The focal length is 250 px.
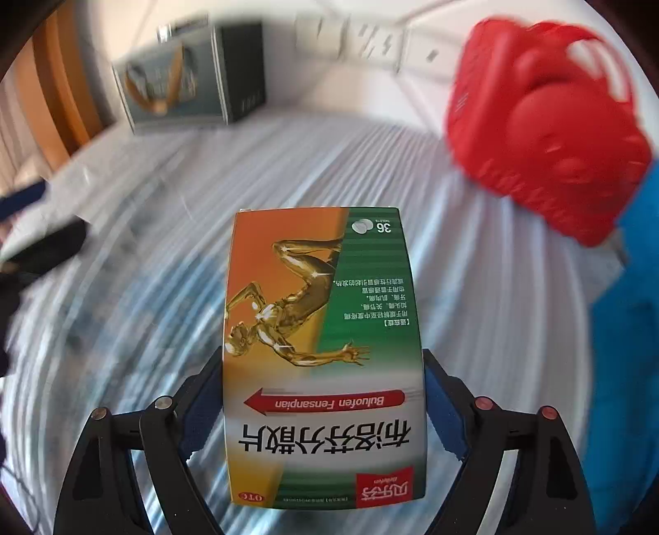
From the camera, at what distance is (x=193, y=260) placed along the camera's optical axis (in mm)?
208

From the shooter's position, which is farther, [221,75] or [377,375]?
[221,75]

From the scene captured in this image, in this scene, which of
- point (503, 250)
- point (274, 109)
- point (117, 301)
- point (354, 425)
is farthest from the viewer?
point (274, 109)

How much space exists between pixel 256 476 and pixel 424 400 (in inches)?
2.90

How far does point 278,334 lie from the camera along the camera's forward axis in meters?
0.101

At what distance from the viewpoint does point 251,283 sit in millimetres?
110

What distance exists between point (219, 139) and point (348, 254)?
0.333m

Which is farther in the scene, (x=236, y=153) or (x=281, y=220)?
(x=236, y=153)

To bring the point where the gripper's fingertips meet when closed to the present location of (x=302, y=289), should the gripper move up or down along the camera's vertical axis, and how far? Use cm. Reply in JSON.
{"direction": "up", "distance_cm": 3.3}

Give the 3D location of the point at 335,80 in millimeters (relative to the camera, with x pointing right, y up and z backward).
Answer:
(18, 326, -321)

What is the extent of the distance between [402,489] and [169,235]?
273 mm

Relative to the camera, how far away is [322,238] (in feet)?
0.389

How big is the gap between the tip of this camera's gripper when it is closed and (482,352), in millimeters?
137

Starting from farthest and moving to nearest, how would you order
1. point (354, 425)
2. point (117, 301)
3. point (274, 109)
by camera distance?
point (274, 109) > point (117, 301) > point (354, 425)

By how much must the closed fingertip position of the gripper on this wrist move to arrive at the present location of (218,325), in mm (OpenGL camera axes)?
(-81, 2, -50)

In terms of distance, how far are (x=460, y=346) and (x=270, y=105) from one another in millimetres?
481

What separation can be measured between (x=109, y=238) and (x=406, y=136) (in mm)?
438

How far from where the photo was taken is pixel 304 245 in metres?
0.117

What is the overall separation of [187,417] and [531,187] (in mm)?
360

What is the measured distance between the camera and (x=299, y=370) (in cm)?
9.5

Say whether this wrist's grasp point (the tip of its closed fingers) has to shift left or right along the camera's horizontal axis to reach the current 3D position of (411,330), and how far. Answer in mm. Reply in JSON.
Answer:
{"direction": "right", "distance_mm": 36}

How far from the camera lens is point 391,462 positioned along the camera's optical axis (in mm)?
77

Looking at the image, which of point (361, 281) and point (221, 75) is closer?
point (361, 281)

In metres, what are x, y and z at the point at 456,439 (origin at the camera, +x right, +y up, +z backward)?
(0.042, -0.050, -0.061)

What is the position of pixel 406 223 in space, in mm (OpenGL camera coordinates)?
(81, 56, -238)

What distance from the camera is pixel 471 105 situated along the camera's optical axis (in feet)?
0.628

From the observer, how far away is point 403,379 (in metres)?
0.093
